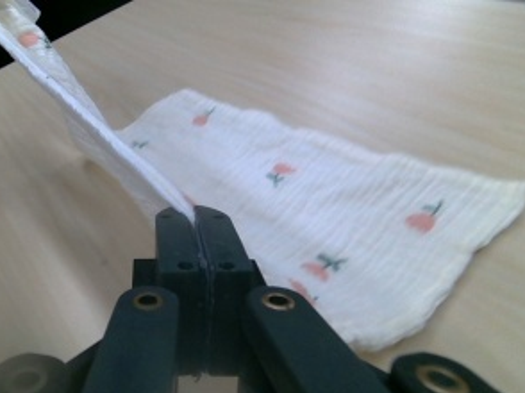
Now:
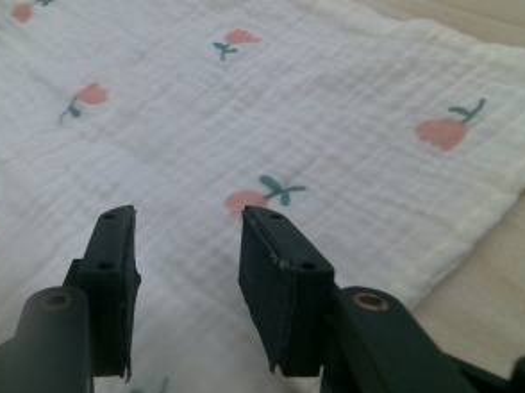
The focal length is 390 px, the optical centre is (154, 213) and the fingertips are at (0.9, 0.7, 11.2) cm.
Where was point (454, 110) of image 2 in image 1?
[425, 208]
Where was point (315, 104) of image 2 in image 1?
[340, 208]
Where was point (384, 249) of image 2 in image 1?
[402, 291]
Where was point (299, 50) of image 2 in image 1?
[323, 175]
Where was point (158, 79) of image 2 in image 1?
[234, 200]
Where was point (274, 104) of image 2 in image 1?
[314, 210]
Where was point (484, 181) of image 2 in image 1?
[451, 248]
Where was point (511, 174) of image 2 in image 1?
[465, 243]
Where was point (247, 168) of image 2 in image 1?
[308, 250]
